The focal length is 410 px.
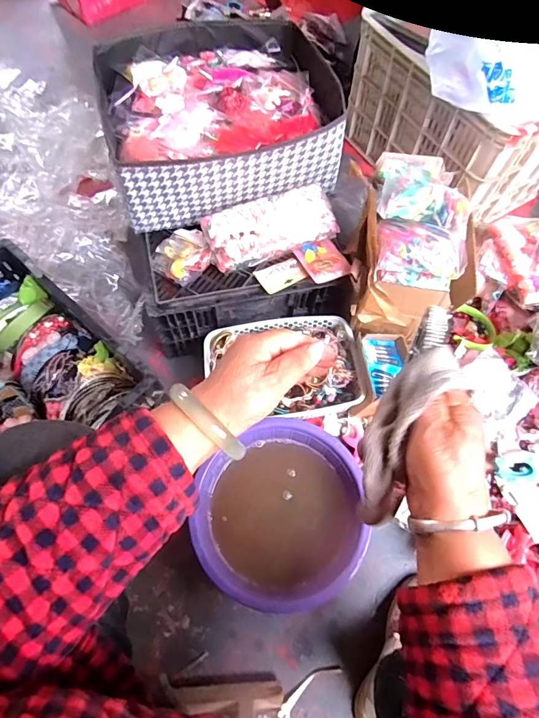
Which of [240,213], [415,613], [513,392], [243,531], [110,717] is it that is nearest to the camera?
[110,717]

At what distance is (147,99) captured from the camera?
2.345 feet

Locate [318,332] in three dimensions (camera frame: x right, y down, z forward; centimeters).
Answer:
(10.2, -5.6, 85.7)

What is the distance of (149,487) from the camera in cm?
27.1

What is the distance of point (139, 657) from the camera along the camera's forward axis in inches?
26.39

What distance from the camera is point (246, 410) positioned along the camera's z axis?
29.6 centimetres

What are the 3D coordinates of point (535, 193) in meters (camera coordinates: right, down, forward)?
(0.725, -0.451, 1.122)

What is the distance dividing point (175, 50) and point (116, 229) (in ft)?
1.31

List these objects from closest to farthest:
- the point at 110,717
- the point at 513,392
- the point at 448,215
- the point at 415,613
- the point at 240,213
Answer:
the point at 110,717 < the point at 415,613 < the point at 448,215 < the point at 240,213 < the point at 513,392

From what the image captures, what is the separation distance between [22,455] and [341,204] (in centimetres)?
101.2

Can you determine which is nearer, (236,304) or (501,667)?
(501,667)

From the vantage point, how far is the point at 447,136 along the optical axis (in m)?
0.93

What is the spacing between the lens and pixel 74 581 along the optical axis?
256 mm

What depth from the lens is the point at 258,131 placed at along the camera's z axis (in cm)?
70.9

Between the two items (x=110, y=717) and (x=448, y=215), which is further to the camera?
(x=448, y=215)

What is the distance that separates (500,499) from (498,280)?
1.597 feet

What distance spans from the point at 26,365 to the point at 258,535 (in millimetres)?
671

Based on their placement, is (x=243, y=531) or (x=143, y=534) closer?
(x=143, y=534)

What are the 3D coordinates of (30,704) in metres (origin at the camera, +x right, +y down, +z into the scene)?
(-0.126, 0.183, 0.218)

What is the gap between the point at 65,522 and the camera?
0.26m

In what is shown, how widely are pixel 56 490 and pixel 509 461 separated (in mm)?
810

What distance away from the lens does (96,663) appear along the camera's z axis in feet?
1.09

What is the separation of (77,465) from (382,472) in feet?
0.72
